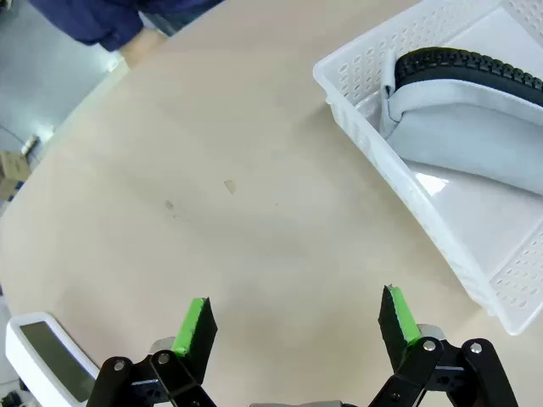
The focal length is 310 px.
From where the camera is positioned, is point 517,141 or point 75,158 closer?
point 517,141

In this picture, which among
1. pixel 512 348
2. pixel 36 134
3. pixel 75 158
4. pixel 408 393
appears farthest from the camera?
pixel 36 134

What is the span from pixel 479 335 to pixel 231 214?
0.785 ft

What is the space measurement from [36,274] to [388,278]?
39.0 cm

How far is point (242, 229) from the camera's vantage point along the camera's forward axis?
0.252 m

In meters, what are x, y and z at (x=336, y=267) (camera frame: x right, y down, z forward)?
(0.051, 0.047, 0.234)

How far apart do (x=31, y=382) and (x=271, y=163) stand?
12.67 inches

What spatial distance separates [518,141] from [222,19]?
0.302 meters

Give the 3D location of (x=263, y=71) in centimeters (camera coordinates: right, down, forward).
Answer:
(-0.7, -12.7, 26.8)

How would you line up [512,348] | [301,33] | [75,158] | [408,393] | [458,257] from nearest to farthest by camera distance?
[408,393], [458,257], [512,348], [301,33], [75,158]

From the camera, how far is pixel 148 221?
270 mm

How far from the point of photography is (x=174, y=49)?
0.293m

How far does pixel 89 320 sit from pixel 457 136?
37.2cm

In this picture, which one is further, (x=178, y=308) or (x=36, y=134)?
(x=36, y=134)

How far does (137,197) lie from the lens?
0.275m

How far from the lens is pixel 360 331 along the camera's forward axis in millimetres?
224

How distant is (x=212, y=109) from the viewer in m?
0.272

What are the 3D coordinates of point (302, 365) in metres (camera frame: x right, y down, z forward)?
(0.026, 0.129, 0.229)

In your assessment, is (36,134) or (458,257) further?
(36,134)

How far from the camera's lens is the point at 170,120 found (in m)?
0.280

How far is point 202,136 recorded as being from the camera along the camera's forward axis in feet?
0.886

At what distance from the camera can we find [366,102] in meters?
0.245

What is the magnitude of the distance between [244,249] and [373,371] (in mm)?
149
